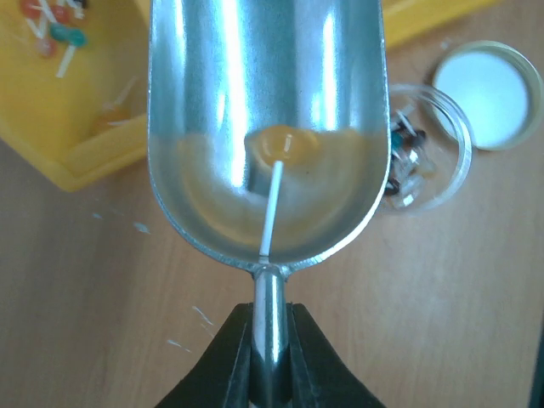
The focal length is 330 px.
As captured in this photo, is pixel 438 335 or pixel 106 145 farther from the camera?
pixel 438 335

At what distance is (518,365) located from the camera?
25.0cm

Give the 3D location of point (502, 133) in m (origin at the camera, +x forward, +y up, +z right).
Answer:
(0.264, 0.058, 0.188)

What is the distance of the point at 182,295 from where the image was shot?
262mm

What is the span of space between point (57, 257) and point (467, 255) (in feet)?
1.075

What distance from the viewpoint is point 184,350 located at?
0.259m

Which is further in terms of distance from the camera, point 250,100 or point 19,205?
point 19,205

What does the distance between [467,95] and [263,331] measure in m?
0.281

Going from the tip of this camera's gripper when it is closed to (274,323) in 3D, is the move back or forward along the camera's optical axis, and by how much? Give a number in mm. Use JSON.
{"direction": "back", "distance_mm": 26}

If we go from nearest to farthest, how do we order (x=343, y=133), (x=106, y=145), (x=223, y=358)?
1. (x=223, y=358)
2. (x=343, y=133)
3. (x=106, y=145)

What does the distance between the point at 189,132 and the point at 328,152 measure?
0.042m

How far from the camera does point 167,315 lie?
26.1 cm

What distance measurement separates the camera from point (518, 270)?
25.6cm

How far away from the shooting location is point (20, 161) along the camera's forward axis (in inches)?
10.81

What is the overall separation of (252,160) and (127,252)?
0.202m

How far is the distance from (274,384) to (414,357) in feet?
0.756

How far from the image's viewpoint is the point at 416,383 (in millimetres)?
251

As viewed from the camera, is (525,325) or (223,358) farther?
(525,325)

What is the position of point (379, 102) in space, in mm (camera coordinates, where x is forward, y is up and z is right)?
(90, 28, 30)

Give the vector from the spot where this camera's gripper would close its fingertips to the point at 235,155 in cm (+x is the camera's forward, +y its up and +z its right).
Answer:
(0.8, 5.0, -1.1)

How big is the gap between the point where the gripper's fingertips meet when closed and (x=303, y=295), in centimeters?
17.0

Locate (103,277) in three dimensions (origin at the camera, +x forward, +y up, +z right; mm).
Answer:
(265, -58, -133)

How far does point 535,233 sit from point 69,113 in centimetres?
38.5

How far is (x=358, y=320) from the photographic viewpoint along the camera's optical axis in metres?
0.257

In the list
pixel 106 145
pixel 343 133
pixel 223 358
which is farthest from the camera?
pixel 106 145

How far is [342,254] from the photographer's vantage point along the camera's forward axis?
261 mm

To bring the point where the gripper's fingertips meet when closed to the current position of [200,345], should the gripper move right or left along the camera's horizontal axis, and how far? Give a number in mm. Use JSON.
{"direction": "left", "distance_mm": 54}
